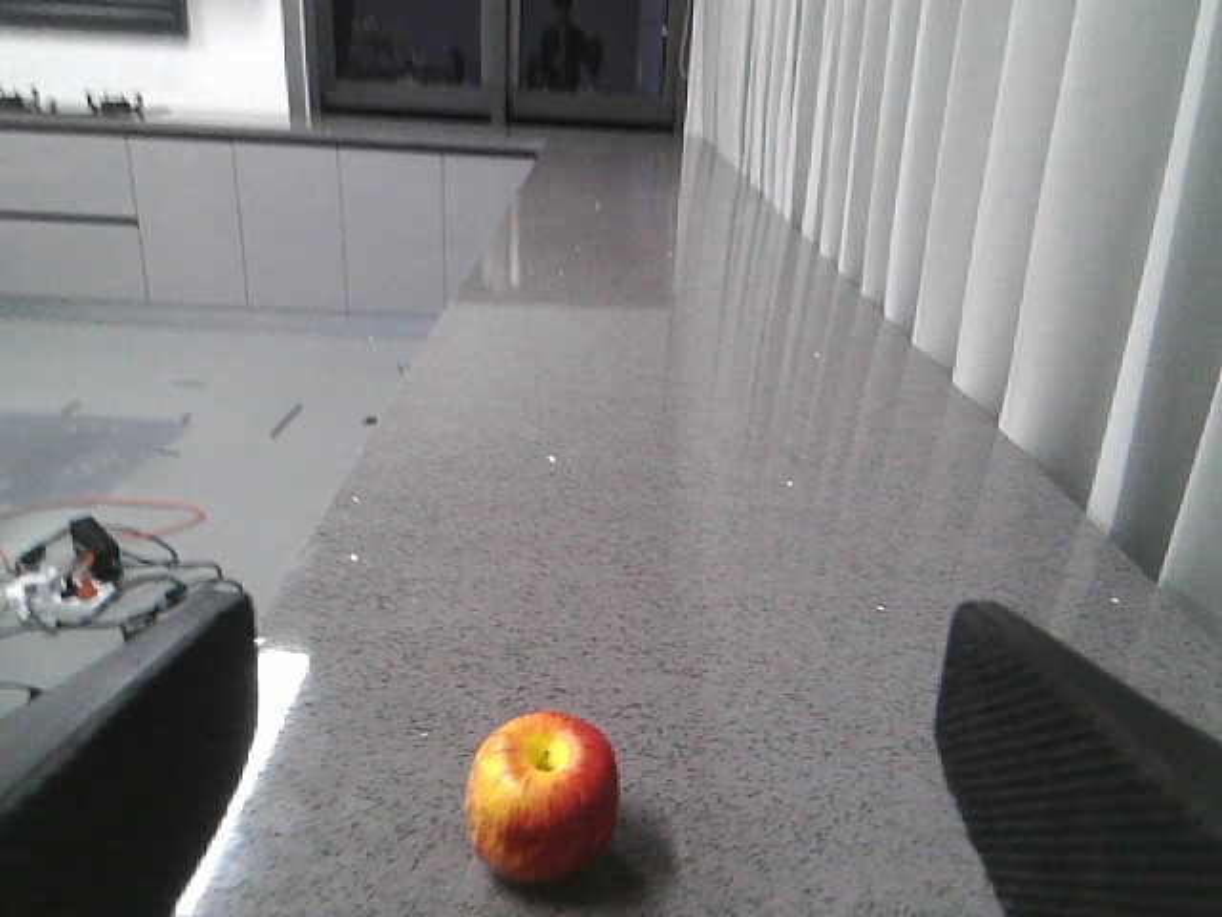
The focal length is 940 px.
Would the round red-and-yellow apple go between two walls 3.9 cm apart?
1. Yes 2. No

2.

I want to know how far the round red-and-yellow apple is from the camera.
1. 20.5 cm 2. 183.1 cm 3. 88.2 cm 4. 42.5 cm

4.

